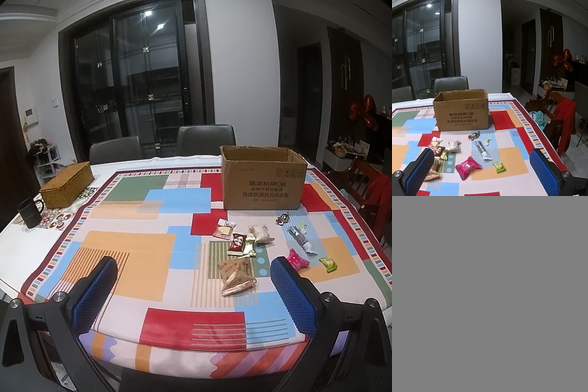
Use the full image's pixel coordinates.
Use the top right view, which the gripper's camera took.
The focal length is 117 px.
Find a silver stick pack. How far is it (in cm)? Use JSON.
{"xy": [483, 150], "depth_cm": 40.3}
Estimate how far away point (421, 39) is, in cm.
133.3
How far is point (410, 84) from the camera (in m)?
1.652
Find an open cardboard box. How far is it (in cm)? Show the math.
Location: (462, 113)
Edge pixels: (434, 111), (488, 108)
Apparent span = √((488 - 434)² + (111 - 108)²) = 54 px
Actual span ≈ 23.0 cm
Depth = focal length · actual span / apparent span = 117 · 23.0 / 54 = 49.8 cm
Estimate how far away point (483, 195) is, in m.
0.266
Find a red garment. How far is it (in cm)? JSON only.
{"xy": [565, 124], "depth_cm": 62.7}
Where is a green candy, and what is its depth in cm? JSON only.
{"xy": [499, 166], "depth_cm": 34.0}
